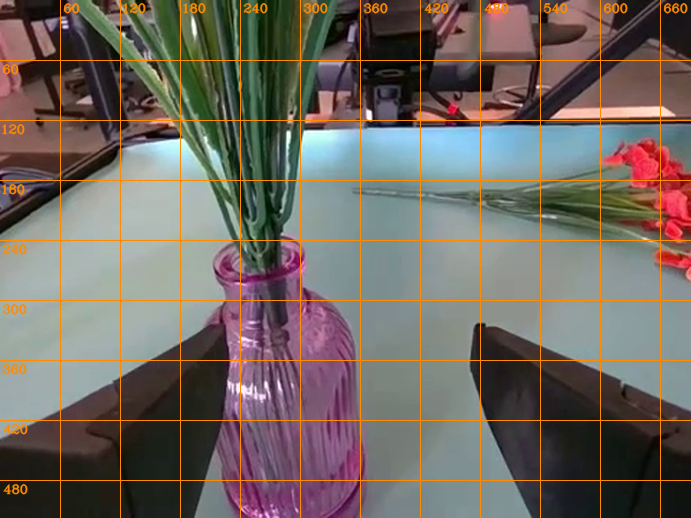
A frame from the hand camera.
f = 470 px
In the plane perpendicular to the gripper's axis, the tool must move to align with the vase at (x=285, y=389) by 19mm to the left and 37mm down.
